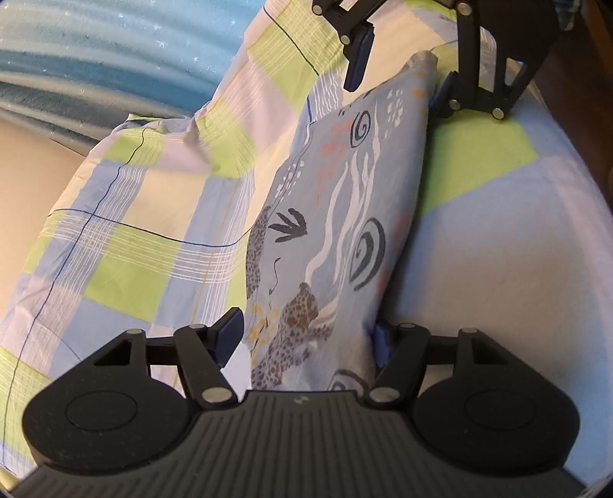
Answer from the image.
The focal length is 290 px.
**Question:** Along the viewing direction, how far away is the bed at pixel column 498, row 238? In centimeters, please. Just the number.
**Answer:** 11.1

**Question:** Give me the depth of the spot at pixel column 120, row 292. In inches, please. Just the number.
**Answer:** 17.2

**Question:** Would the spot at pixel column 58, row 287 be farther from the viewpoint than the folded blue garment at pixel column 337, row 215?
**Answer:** Yes.

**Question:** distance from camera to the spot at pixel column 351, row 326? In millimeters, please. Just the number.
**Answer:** 152

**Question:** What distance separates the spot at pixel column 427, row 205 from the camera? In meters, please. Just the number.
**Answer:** 0.156

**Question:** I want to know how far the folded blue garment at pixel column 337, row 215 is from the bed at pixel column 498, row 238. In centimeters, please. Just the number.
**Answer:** 12.2

